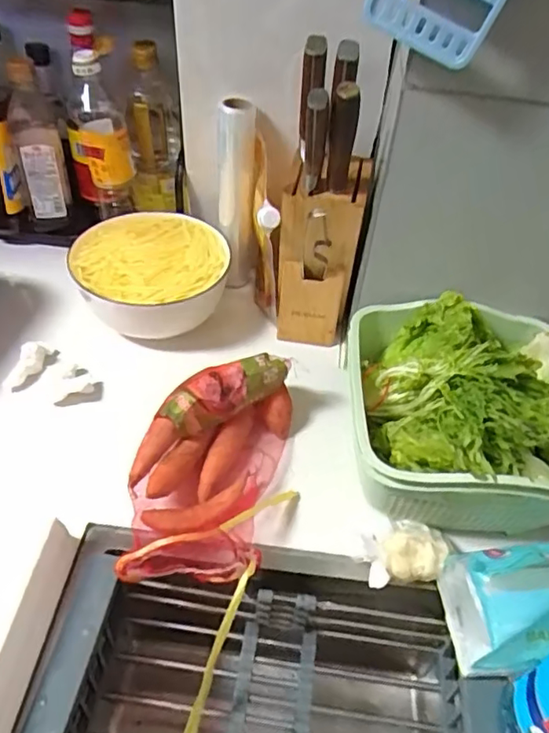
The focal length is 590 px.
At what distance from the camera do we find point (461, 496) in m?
0.516

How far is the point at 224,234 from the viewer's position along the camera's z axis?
2.623 ft

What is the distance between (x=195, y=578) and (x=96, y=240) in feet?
1.428

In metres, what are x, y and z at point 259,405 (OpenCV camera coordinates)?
(-0.017, 0.044, 0.662)

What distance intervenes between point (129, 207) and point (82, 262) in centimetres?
17.6

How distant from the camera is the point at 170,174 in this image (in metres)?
0.838

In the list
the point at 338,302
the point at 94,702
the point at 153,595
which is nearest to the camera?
the point at 94,702

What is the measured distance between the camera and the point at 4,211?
86.3 centimetres

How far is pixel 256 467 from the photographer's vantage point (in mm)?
624

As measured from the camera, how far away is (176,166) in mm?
813

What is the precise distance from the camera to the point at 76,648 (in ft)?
1.642

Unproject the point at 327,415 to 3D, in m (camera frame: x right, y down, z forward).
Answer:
(0.062, 0.057, 0.685)

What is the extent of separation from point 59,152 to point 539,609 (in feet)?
2.639

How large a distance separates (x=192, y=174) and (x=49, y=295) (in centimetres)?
26.4

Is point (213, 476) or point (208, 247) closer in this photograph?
point (213, 476)

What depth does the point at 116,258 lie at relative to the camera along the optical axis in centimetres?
72.1

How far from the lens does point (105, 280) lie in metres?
0.712

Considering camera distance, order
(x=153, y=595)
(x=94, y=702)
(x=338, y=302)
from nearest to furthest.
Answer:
(x=94, y=702)
(x=153, y=595)
(x=338, y=302)

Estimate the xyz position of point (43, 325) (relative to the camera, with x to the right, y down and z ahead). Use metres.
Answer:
(-0.332, -0.059, 0.851)

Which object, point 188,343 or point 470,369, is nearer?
point 470,369

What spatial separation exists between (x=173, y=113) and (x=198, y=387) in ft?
1.558

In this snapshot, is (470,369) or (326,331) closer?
(470,369)

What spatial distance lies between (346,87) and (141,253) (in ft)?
1.093
